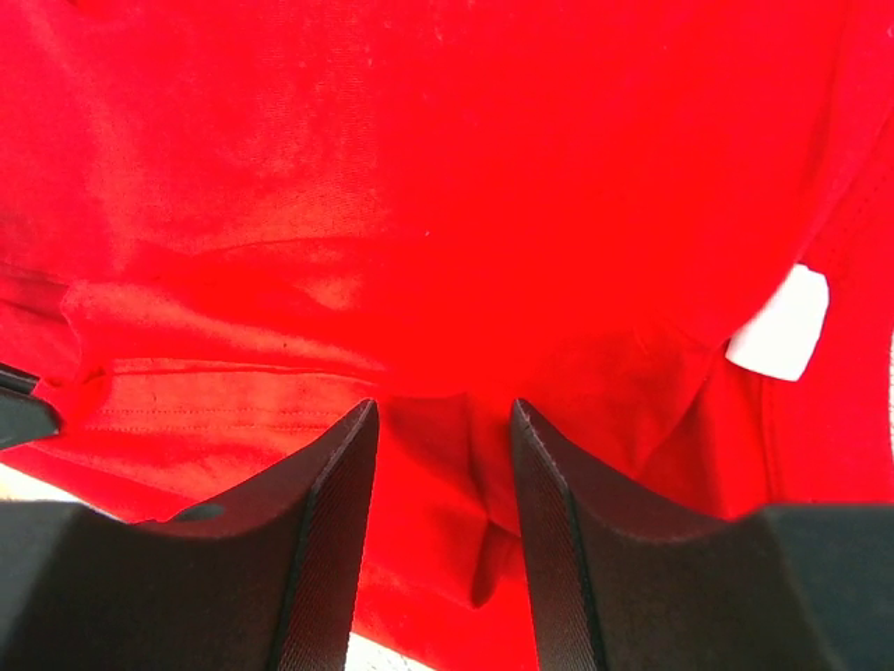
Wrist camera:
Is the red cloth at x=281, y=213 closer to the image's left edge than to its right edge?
yes
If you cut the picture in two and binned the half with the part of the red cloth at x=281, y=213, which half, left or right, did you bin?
left
